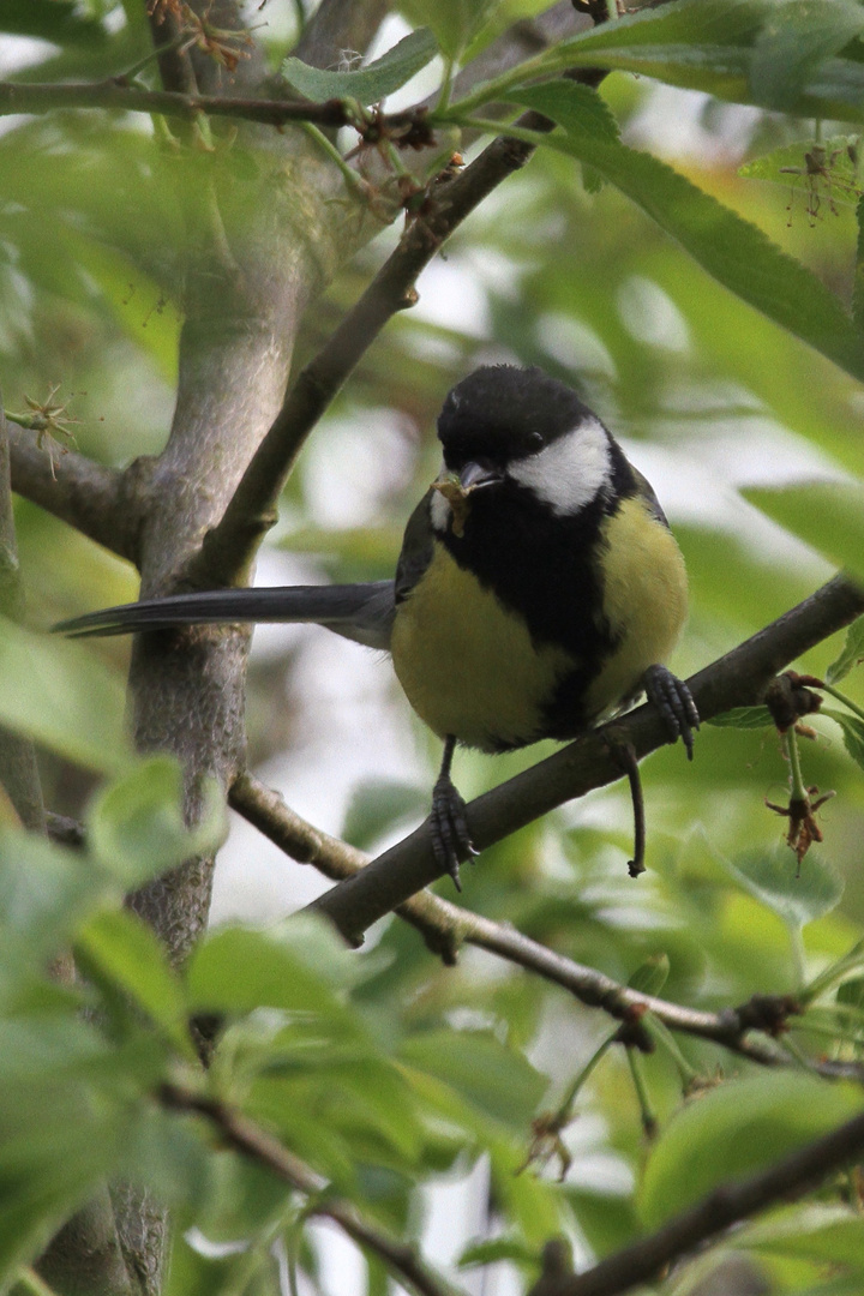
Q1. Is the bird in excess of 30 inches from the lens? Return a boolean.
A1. False

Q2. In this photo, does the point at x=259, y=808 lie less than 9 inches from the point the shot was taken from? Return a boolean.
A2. False

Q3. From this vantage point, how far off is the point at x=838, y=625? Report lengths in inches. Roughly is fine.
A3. 10

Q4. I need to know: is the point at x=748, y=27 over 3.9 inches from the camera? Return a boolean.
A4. True

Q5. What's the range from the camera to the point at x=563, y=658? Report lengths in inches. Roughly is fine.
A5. 14

